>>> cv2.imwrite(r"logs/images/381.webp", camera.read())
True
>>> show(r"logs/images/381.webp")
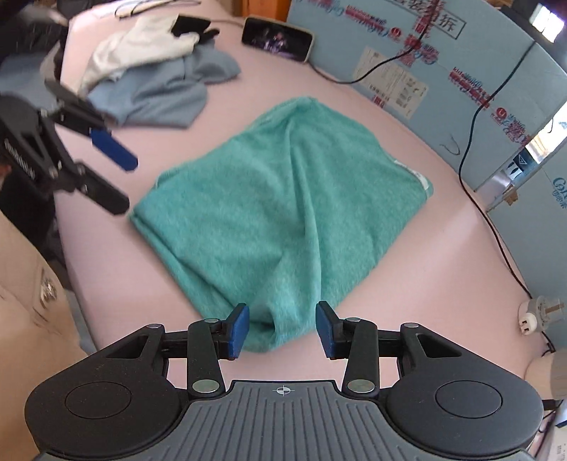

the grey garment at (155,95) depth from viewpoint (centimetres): 29
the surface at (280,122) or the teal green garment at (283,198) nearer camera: teal green garment at (283,198)
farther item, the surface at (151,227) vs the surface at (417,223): surface at (417,223)
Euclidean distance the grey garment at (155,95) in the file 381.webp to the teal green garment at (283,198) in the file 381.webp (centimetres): 24
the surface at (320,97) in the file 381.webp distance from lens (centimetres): 38
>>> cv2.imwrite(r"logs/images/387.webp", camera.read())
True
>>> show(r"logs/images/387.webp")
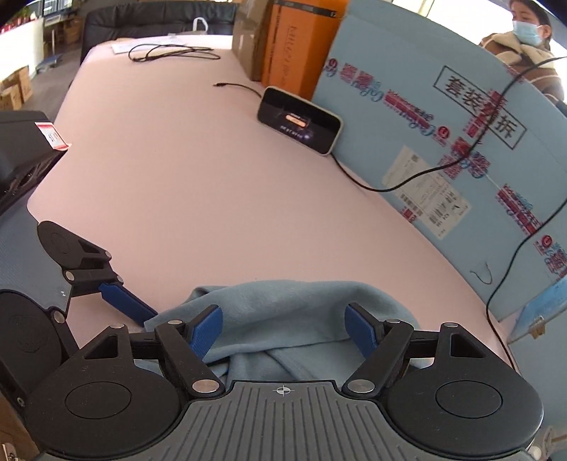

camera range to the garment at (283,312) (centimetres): 19
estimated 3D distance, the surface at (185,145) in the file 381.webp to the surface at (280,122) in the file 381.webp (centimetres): 12
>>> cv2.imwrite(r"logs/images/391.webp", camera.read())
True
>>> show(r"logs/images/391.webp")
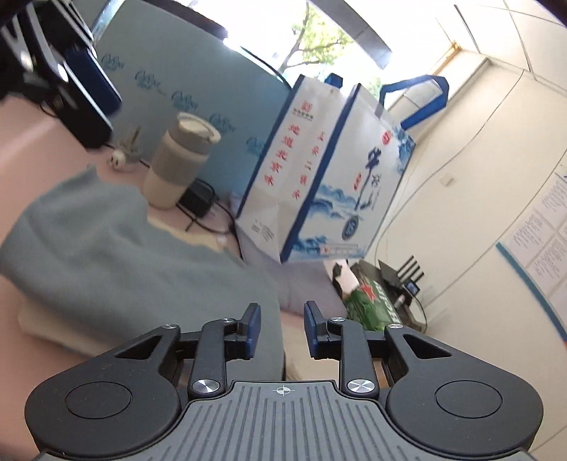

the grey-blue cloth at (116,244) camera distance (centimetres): 22
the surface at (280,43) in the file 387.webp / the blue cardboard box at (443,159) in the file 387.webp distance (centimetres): 40
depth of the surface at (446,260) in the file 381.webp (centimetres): 29
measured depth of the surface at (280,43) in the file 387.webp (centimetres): 44
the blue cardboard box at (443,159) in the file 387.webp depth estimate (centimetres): 30
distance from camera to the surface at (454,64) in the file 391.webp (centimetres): 168
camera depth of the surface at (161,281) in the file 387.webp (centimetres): 23
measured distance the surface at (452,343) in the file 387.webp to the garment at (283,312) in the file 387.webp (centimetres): 13
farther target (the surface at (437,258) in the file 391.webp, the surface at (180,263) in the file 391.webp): surface at (437,258) in the file 391.webp
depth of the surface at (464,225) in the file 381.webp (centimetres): 33
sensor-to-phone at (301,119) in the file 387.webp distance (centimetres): 41
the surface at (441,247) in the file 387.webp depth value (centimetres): 35
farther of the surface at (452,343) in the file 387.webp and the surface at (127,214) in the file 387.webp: surface at (127,214) in the file 387.webp
